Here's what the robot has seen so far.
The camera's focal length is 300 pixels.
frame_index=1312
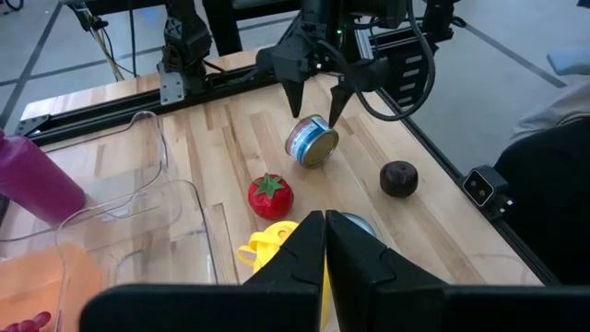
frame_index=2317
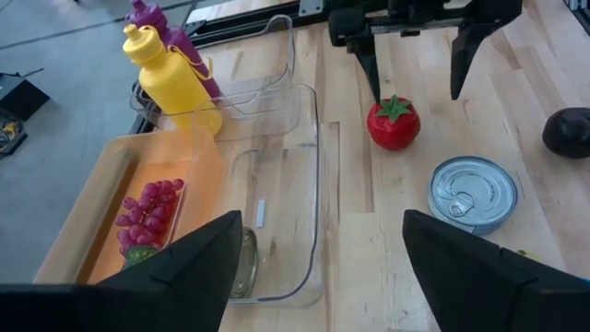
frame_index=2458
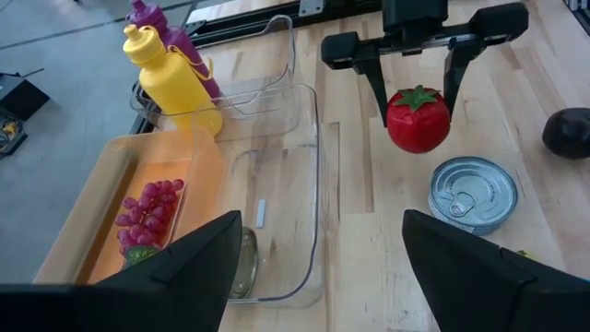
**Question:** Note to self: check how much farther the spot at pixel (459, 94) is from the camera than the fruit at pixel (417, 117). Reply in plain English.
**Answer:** The distance from the camera to the spot at pixel (459, 94) exceeds that to the fruit at pixel (417, 117) by 0.143 meters.

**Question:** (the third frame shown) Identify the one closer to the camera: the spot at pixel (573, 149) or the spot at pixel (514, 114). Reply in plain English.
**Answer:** Of the spot at pixel (514, 114) and the spot at pixel (573, 149), the one nearer the lens is the spot at pixel (573, 149).

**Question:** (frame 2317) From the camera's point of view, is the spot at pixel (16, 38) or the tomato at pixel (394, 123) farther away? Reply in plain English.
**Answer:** Of the pair the tomato at pixel (394, 123) and the spot at pixel (16, 38), the one farther out is the spot at pixel (16, 38).

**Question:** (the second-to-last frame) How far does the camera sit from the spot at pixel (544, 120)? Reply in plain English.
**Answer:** Relative to the camera, the spot at pixel (544, 120) sits at a depth of 0.375 meters.

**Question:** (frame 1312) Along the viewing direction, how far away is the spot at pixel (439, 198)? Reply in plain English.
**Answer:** In camera coordinates, the spot at pixel (439, 198) has a depth of 0.459 meters.

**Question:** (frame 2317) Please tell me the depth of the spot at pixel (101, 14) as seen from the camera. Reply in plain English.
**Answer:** The spot at pixel (101, 14) has a depth from the camera of 3.340 meters.

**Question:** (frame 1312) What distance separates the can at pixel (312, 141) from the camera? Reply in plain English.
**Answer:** Relative to the camera, the can at pixel (312, 141) sits at a depth of 0.460 meters.

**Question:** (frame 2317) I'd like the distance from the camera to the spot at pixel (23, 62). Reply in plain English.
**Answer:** In camera coordinates, the spot at pixel (23, 62) has a depth of 3.127 meters.

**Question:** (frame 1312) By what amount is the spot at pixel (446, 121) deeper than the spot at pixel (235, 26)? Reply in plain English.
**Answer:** The range offset of the spot at pixel (446, 121) beyond the spot at pixel (235, 26) is 0.776 meters.

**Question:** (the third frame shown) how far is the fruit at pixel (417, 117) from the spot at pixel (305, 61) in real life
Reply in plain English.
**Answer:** Straight-line distance, the spot at pixel (305, 61) to the fruit at pixel (417, 117): 0.333 meters.

